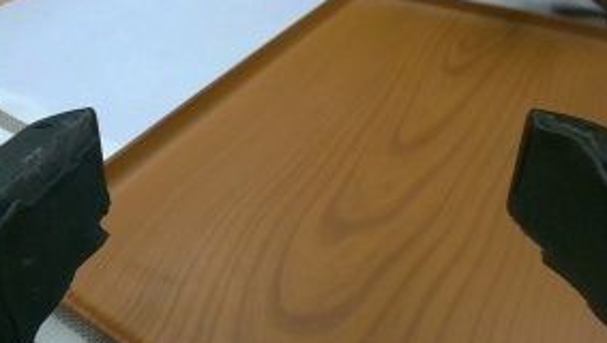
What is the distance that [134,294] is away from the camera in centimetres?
19.4

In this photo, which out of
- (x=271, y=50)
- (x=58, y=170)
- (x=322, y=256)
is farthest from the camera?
(x=271, y=50)

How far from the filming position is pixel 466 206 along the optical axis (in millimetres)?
238

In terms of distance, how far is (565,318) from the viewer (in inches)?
7.60

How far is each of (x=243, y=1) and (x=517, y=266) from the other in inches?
13.50

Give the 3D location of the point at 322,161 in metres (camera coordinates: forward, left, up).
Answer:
(0.260, -0.010, 0.006)

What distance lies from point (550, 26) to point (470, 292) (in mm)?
278

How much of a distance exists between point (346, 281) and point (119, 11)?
13.80 inches

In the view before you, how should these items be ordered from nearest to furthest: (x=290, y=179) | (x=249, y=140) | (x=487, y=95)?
1. (x=290, y=179)
2. (x=249, y=140)
3. (x=487, y=95)

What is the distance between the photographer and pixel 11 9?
0.43 m

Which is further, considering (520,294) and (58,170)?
(520,294)

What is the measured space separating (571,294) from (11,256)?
209 mm

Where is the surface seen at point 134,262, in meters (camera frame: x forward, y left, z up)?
(0.206, 0.076, -0.041)

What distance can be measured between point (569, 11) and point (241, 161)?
1.134 ft

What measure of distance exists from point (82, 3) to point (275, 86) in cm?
25.7

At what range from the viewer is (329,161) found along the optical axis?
26.0 centimetres

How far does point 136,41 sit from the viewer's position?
1.232ft

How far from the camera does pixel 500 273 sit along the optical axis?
0.684 feet

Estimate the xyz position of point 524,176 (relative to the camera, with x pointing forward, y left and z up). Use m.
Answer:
(0.094, -0.043, -0.001)

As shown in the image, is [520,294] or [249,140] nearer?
[520,294]

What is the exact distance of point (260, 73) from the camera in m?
0.33

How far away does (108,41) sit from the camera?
375mm

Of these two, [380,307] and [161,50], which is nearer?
[380,307]
